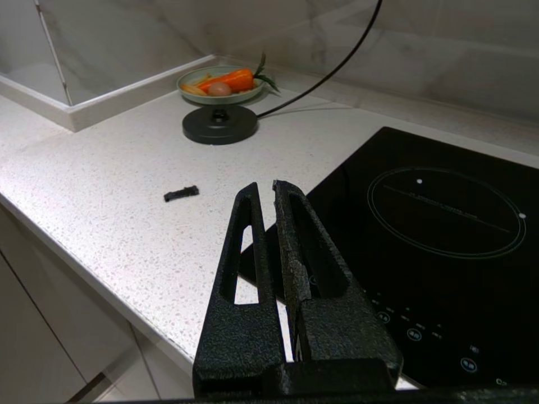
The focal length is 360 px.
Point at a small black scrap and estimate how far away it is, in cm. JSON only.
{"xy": [188, 191], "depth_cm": 52.5}
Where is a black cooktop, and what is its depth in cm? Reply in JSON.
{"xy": [458, 226], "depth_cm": 44.5}
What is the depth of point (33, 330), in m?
0.832
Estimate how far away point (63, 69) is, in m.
0.639
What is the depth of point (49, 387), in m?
0.939
